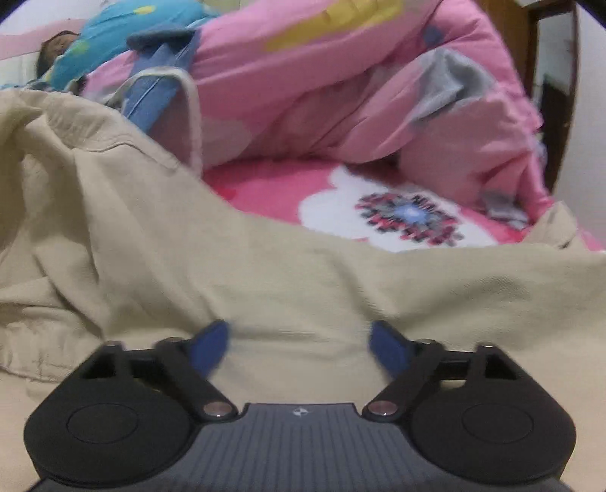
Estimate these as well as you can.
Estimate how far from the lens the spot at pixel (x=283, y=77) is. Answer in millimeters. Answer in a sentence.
From the lens, the spot at pixel (x=283, y=77) is about 304 mm away.

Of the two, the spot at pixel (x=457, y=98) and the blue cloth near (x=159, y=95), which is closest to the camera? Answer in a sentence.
Between the spot at pixel (x=457, y=98) and the blue cloth near (x=159, y=95), the one closer to the camera is the blue cloth near (x=159, y=95).

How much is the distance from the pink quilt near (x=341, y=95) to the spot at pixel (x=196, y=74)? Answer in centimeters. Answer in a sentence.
The real-world distance between the pink quilt near (x=341, y=95) and the spot at pixel (x=196, y=74) is approximately 22.5 cm.

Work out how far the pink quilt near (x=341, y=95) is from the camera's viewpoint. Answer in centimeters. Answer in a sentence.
The pink quilt near (x=341, y=95) lies at roughly 37.5 cm from the camera.

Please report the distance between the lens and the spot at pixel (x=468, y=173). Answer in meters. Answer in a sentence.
Relative to the camera, the spot at pixel (x=468, y=173) sits at a depth of 0.336 m.

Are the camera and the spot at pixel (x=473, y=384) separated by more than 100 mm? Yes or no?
no

